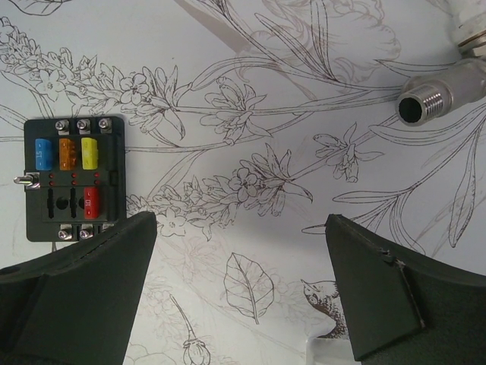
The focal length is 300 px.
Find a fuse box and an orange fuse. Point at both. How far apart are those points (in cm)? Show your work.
Fuse box: at (73, 179), depth ≈ 18.9 cm
Orange fuse: at (66, 144), depth ≈ 18.1 cm
Gap across the image ≈ 2.1 cm
Depth gap = 18.9 - 18.1 = 0.8 cm
Distance = √(gap across the image² + depth gap²) = √(2.1² + 0.8²) = 2.2 cm
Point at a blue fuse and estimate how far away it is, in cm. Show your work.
Pixel: (44, 159)
Opposite edges: (43, 139), (44, 170)
Size in the image = √((44 - 43)² + (170 - 139)²) = 31 px
Actual size ≈ 1.9 cm
Distance from the camera = focal length × actual size / size in the image = 300 × 1.9 / 31 = 18.4 cm
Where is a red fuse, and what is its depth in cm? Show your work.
Pixel: (92, 195)
Opposite edges: (91, 187), (91, 219)
Size in the image = 219 - 187 = 32 px
Actual size ≈ 1.9 cm
Distance from the camera = focal length × actual size / size in the image = 300 × 1.9 / 32 = 17.8 cm
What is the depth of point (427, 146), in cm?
19.6
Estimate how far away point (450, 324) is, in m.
0.061
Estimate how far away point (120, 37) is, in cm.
20.7
